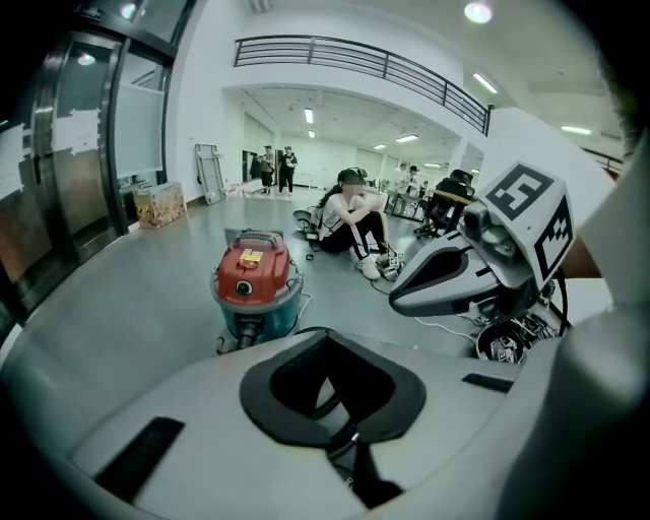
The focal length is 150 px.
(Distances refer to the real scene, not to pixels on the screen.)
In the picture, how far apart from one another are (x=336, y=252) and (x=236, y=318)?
116.8 centimetres

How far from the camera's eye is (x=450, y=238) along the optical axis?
154 mm

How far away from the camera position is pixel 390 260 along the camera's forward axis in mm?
1193

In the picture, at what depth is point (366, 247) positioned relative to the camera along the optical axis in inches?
47.50

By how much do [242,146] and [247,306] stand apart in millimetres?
4881

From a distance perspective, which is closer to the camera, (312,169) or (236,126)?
(236,126)

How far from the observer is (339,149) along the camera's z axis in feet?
19.784

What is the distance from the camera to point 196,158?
6.444ft

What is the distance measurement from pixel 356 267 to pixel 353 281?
205mm

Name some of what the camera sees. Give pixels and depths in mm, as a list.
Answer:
- vacuum [257, 279]: 393 mm

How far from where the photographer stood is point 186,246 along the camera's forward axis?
1178 millimetres

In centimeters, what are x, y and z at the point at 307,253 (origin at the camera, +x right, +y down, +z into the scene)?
(-16.1, -3.2, 139.6)

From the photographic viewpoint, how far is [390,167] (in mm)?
6161

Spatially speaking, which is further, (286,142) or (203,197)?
(286,142)

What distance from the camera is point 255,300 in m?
0.393

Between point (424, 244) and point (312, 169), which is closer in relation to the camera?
point (424, 244)

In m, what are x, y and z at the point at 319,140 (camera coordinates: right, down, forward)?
(-0.239, -5.175, 5.868)

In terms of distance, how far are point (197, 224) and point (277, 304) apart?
6.509ft
